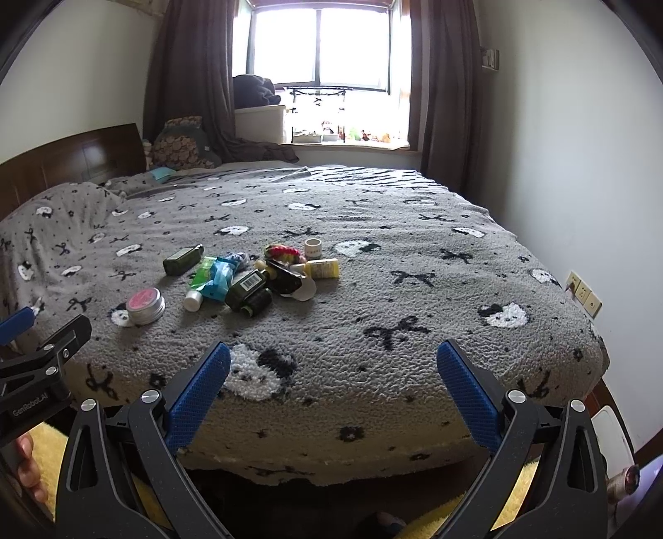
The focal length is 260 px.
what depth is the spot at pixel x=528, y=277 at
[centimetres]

Around 42.4 centimetres

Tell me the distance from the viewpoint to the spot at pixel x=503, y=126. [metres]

Around 1.257 metres

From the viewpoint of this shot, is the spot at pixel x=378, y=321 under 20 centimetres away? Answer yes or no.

No

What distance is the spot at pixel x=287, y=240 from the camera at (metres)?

Around 0.559 metres

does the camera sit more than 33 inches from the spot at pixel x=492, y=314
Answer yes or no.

No

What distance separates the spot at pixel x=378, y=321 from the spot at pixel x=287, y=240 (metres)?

Around 0.309 metres

